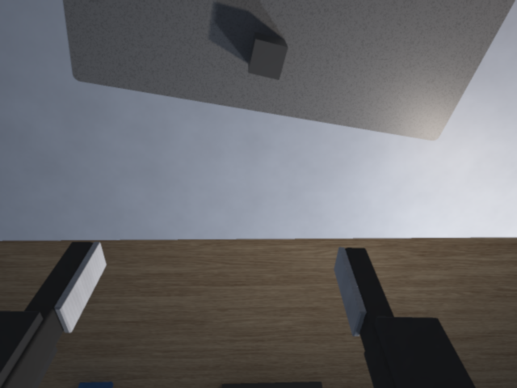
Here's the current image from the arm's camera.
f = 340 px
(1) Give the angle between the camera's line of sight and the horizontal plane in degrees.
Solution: Roughly 54°
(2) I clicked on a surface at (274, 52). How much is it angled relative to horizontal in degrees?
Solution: Roughly 0°
